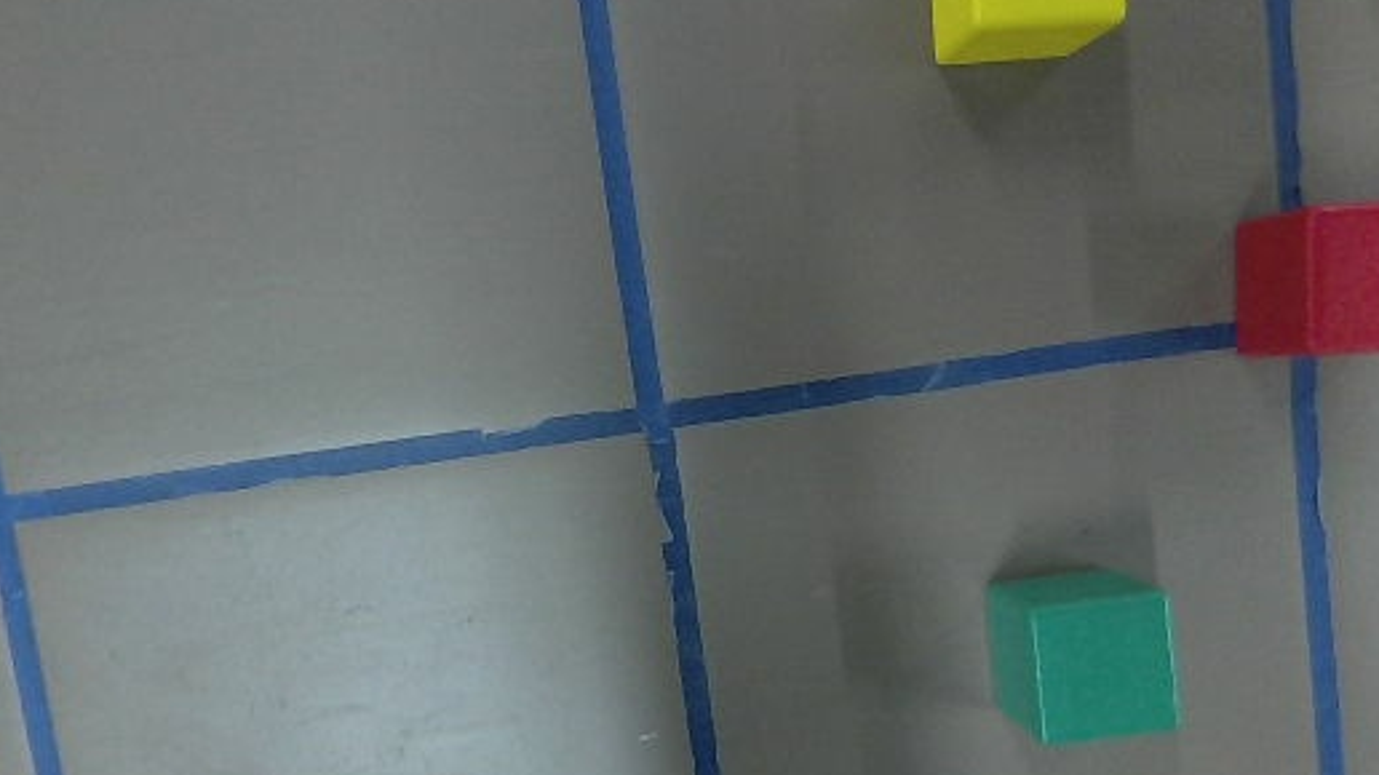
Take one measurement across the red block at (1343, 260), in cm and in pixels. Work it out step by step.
Actual size ~ 4.7 cm
Endpoints: (1342, 205), (1346, 350)
Size in the image = sqrt((1346 - 1342)**2 + (350 - 205)**2) = 145 px
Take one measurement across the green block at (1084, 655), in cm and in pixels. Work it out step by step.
Actual size ~ 6.3 cm
Endpoints: (991, 666), (1172, 646)
Size in the image = sqrt((1172 - 991)**2 + (666 - 646)**2) = 182 px
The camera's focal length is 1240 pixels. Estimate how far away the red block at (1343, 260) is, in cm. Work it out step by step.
Distance = focal length * actual size / size in the image = 1240 * 4.7 / 145 = 40.2 cm
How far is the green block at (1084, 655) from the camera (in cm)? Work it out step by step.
Distance = focal length * actual size / size in the image = 1240 * 6.3 / 182 = 42.9 cm
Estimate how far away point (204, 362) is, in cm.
43.8
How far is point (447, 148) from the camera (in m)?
0.434
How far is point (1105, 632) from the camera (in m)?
0.414
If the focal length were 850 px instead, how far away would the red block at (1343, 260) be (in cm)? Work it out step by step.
Distance = focal length * actual size / size in the image = 850 * 4.7 / 145 = 27.6 cm
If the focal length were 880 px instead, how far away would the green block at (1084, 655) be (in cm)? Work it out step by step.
Distance = focal length * actual size / size in the image = 880 * 6.3 / 182 = 30.5 cm
